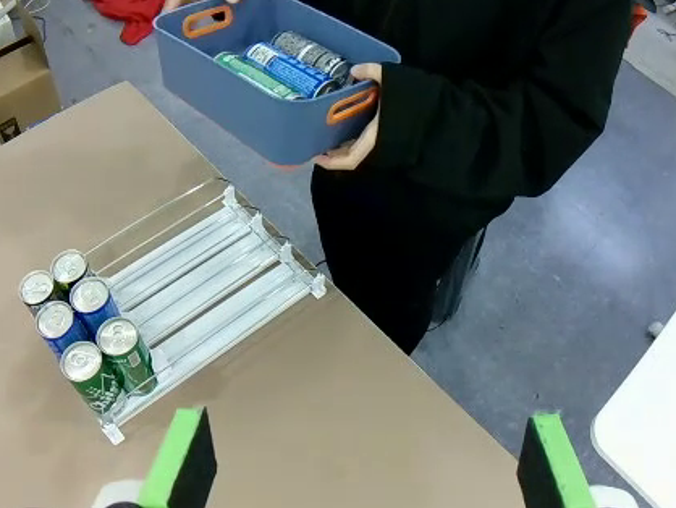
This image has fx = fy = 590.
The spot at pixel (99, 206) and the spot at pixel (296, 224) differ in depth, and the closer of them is the spot at pixel (99, 206).
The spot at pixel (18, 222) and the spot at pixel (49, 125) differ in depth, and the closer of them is the spot at pixel (18, 222).
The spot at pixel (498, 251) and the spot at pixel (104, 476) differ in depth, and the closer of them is the spot at pixel (104, 476).
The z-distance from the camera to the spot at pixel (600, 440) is 0.762 meters.
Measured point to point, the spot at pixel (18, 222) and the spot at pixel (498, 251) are 1.612 meters apart.
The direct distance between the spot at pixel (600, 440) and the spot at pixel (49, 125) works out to 1.134 meters.
